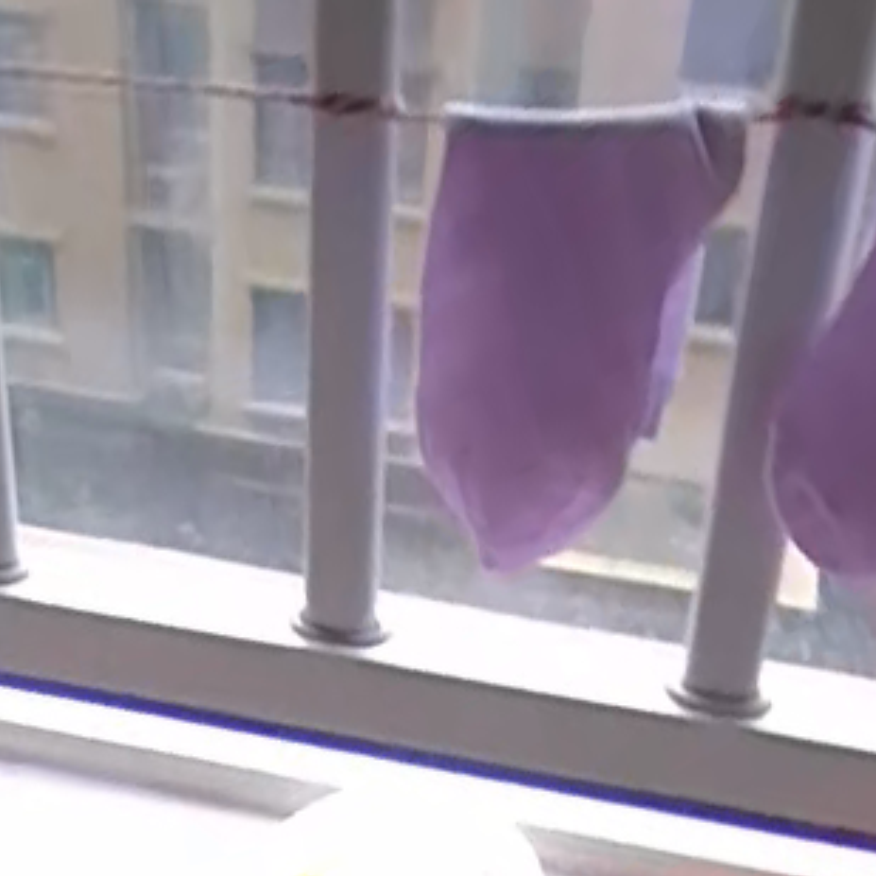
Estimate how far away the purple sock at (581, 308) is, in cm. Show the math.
Opposite edges: (603, 109), (513, 569)
Actual size: about 12.8 cm
Apparent size = sqrt((603 - 513)^2 + (569 - 109)^2) = 469 px
Focal length: about 1580 px
Depth = focal length * actual size / apparent size = 1580 * 12.8 / 469 = 43.1 cm
